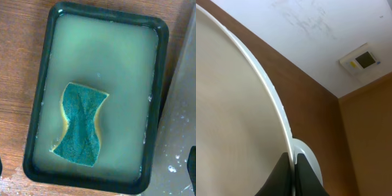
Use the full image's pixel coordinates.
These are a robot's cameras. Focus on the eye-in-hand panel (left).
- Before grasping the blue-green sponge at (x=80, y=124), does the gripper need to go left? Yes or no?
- yes
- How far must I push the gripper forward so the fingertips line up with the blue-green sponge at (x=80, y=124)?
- 6.5 inches
